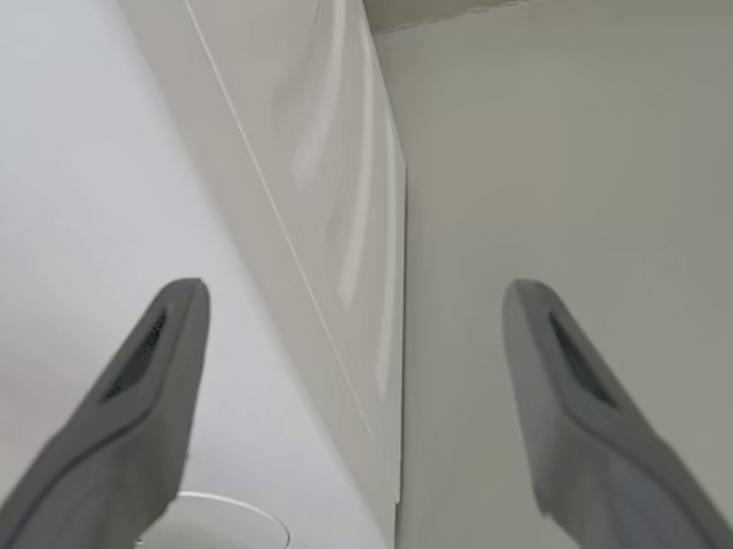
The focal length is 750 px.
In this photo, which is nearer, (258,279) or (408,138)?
(258,279)

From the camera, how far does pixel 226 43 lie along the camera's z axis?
299 millimetres

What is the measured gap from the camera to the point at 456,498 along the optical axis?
20.38 inches

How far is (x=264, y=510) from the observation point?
0.437m

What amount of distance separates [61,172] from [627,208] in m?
0.511

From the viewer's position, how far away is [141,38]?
23.0cm

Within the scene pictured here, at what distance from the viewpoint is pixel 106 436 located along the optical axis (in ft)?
0.256

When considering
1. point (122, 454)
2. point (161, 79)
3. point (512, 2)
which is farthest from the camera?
point (512, 2)

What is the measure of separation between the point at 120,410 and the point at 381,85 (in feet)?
2.022

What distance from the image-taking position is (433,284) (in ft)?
2.147

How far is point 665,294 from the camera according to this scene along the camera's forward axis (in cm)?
58.0

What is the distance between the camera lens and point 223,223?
0.924ft

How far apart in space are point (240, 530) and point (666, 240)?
395mm

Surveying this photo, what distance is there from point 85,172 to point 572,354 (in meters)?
0.213

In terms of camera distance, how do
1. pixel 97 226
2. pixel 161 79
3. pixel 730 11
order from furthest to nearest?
1. pixel 730 11
2. pixel 97 226
3. pixel 161 79

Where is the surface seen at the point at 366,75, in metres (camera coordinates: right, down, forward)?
(0.001, -0.166, 0.607)

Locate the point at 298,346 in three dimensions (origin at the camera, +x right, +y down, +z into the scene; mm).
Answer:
(-31, 33, 348)

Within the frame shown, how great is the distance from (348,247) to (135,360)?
1.230 feet

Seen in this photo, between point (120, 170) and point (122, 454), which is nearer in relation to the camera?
point (122, 454)

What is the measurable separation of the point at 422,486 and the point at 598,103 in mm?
433

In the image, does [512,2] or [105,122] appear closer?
[105,122]

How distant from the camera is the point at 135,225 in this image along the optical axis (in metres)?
0.279

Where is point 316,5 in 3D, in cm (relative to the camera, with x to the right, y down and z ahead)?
(-3.1, -17.2, 46.0)
